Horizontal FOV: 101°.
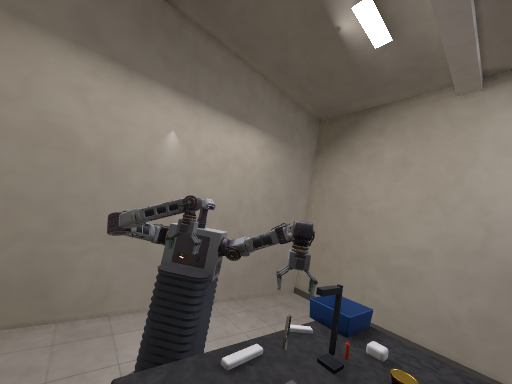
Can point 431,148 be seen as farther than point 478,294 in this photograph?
Yes

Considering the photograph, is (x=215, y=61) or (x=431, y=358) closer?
(x=431, y=358)

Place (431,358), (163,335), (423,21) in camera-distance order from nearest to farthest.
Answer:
(163,335) → (431,358) → (423,21)

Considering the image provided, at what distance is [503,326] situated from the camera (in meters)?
2.411

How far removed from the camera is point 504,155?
8.859ft

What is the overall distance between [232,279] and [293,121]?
332.5 cm

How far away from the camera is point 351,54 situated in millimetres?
3054

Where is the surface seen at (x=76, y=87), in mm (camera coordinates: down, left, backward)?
(-1099, 1887, -2210)

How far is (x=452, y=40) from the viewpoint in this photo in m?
2.388

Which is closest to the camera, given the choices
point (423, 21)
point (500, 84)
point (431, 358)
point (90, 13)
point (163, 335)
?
point (163, 335)

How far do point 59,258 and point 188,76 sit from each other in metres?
2.677

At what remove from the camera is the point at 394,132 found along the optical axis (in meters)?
3.756

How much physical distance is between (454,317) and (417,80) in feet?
11.231

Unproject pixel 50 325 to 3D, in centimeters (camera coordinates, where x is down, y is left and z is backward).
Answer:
(132.8, 204.4, -209.0)

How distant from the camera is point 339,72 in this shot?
3433 millimetres

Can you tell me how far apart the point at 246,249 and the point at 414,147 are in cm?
362.6

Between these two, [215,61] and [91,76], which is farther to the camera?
[215,61]

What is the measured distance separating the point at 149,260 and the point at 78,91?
2.060m

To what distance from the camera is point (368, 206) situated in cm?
380.7

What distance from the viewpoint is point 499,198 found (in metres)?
2.651

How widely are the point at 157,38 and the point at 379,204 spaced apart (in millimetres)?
4187

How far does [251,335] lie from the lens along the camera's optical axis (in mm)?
2577

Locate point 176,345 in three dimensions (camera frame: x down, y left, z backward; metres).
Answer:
(0.822, 0.426, -1.126)
